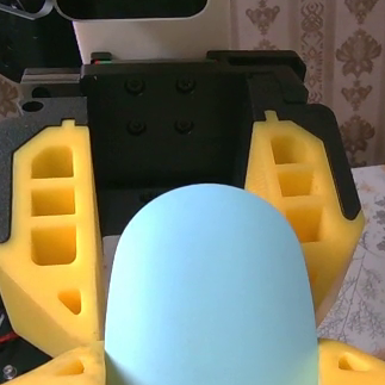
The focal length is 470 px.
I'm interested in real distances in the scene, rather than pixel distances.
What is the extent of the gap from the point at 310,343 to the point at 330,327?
0.421 metres

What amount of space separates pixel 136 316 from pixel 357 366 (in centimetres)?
4.0

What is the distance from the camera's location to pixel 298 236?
12.6 centimetres

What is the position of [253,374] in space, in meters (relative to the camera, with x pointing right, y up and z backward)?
(0.011, -0.031, -0.080)

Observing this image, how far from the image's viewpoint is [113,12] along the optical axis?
0.408 ft

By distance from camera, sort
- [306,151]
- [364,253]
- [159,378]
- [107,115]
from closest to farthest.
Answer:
[159,378] → [306,151] → [107,115] → [364,253]

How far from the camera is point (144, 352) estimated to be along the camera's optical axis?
82mm

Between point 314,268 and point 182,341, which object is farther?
point 314,268

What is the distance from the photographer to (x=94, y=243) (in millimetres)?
111

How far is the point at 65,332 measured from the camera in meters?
0.101

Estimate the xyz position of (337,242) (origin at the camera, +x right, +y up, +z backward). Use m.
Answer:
(0.037, -0.013, -0.119)

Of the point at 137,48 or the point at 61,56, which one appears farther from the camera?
the point at 61,56

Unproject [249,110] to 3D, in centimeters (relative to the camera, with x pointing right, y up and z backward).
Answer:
(1.8, 2.5, -14.4)

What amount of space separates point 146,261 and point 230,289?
1.7 centimetres

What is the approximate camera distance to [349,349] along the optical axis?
8.5cm

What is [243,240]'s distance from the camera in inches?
3.72

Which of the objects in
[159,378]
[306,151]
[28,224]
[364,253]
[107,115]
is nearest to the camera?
[159,378]

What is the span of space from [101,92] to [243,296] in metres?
0.090

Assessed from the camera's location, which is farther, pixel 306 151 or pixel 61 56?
pixel 61 56

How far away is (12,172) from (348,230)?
0.288ft

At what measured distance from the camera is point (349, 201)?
0.124m

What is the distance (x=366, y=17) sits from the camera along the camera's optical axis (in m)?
0.669

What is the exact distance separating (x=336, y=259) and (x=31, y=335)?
0.077 metres
